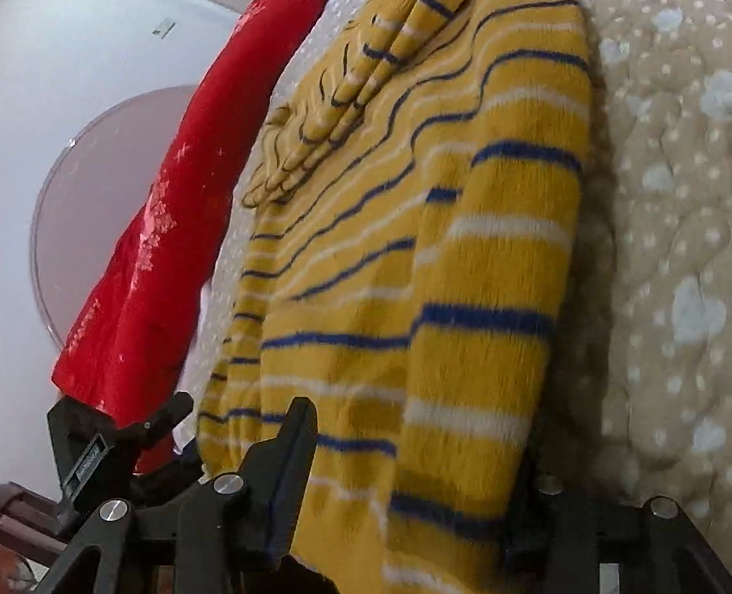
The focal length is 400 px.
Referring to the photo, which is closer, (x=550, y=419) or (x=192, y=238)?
(x=550, y=419)

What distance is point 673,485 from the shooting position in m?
0.07

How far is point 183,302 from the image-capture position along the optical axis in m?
0.68

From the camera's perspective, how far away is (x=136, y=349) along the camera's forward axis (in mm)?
648

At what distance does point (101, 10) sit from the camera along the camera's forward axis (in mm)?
1551

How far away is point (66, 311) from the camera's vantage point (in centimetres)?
117.5

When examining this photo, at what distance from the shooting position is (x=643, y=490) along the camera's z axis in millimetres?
71

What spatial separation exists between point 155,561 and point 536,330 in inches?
3.83

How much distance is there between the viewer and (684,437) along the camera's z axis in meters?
0.07

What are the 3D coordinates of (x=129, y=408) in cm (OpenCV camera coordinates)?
(-44.3, 20.7, 63.7)

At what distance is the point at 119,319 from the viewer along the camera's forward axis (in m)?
0.67

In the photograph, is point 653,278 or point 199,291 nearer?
point 653,278

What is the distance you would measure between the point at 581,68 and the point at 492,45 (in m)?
0.04

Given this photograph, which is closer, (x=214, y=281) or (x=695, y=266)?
(x=695, y=266)

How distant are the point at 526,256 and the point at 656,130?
64mm

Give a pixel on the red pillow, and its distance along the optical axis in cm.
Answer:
[182,195], 65.4 cm

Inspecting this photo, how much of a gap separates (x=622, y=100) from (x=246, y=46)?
2.745ft

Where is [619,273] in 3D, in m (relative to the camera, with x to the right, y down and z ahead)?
(0.068, -0.006, 0.093)
